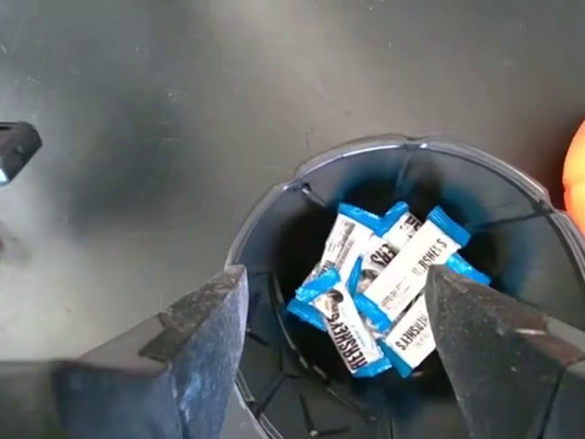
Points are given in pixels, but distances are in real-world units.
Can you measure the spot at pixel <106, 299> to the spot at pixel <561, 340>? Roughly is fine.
15 inches.
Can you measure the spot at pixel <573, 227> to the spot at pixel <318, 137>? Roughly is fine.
8 inches.
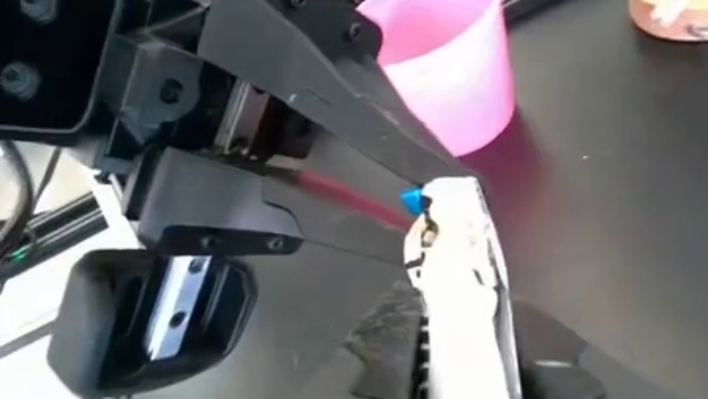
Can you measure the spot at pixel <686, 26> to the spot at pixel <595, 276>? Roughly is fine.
10 inches.
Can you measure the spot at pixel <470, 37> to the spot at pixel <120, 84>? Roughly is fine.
11 inches.
